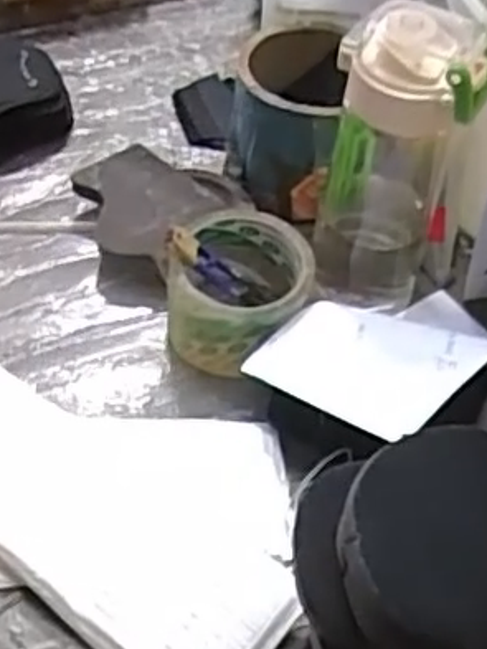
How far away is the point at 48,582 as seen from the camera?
0.522m

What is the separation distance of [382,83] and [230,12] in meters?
0.407

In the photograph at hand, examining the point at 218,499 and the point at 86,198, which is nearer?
the point at 218,499

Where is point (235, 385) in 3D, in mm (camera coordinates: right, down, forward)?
(-5, 39, 633)

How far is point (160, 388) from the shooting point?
61.9cm

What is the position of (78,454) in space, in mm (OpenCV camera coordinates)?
(-96, 76, 575)

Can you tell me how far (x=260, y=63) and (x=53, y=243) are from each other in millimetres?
197

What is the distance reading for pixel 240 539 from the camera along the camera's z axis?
1.784 ft

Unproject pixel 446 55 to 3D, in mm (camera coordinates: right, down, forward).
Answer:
(108, -143, 521)

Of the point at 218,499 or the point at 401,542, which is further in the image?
the point at 218,499

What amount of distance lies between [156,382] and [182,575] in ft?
0.458

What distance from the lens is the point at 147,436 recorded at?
0.592 metres

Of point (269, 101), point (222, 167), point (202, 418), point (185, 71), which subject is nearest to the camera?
point (202, 418)

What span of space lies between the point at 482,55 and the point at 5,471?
1.146ft

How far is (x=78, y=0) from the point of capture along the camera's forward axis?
2.794 ft

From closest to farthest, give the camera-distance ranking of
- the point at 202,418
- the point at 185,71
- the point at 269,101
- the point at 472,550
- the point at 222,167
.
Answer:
the point at 472,550 → the point at 202,418 → the point at 269,101 → the point at 222,167 → the point at 185,71

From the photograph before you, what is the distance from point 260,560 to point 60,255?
270mm

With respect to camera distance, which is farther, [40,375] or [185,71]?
[185,71]

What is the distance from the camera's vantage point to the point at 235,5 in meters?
0.899

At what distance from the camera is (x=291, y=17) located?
708 millimetres

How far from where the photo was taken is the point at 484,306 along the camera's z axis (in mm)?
688

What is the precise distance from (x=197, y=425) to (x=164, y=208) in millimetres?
171

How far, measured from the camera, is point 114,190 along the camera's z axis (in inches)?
27.50
